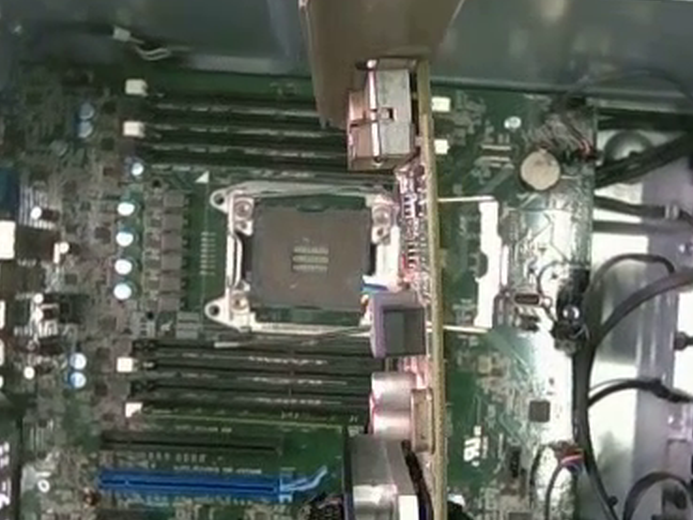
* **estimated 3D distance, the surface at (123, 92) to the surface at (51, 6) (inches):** 3
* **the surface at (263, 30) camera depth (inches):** 12
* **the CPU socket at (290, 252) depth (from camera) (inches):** 15
